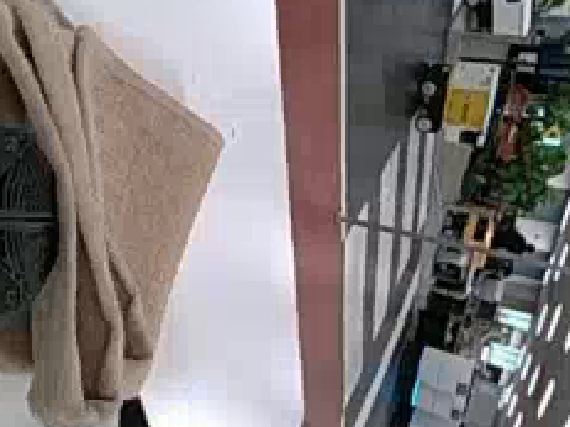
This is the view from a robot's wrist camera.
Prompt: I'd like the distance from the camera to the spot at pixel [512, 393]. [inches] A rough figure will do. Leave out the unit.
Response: 359

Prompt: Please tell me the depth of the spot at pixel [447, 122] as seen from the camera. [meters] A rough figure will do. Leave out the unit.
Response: 5.48

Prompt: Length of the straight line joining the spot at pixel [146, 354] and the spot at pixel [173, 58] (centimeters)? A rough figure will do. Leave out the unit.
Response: 19

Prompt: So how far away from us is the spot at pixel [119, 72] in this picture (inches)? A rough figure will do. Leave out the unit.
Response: 11

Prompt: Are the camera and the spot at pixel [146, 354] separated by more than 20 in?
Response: No.

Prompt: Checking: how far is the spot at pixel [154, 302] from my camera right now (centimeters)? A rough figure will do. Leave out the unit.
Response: 34

